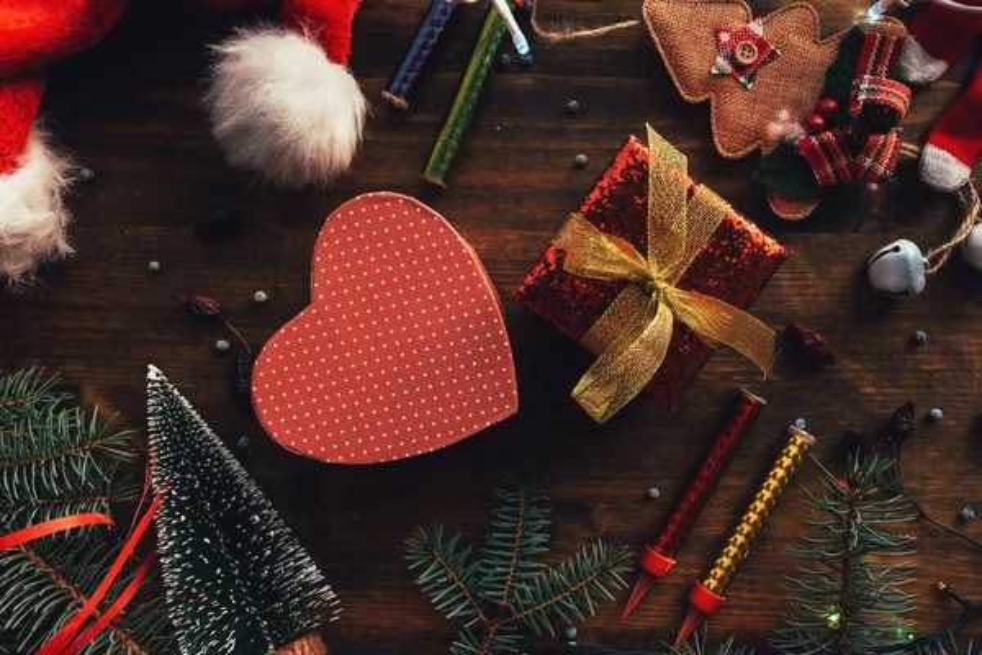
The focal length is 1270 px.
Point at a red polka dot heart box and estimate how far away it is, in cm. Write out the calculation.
Location: (387, 341)
Endpoints: (328, 459), (445, 223)
Size in the image = √((445 - 328)² + (459 - 223)²) = 263 px
Real size ≈ 9.5 cm
Depth = focal length · real size / size in the image = 1270 · 9.5 / 263 = 45.9 cm
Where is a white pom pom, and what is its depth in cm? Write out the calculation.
Location: (283, 108)
Endpoints: (221, 45), (346, 169)
Size in the image = √((346 - 221)² + (169 - 45)²) = 176 px
Real size ≈ 6.4 cm
Depth = focal length · real size / size in the image = 1270 · 6.4 / 176 = 46.2 cm
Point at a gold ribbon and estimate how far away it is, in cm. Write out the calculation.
Location: (655, 287)
Endpoints: (612, 415), (678, 153)
Size in the image = √((678 - 612)² + (415 - 153)²) = 270 px
Real size ≈ 9.4 cm
Depth = focal length · real size / size in the image = 1270 · 9.4 / 270 = 44.2 cm
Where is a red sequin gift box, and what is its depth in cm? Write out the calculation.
Location: (629, 221)
Endpoints: (537, 264), (770, 277)
Size in the image = √((770 - 537)² + (277 - 264)²) = 233 px
Real size ≈ 8.2 cm
Depth = focal length · real size / size in the image = 1270 · 8.2 / 233 = 44.7 cm
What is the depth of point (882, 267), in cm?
47.9
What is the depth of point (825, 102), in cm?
47.9
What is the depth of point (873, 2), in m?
0.489
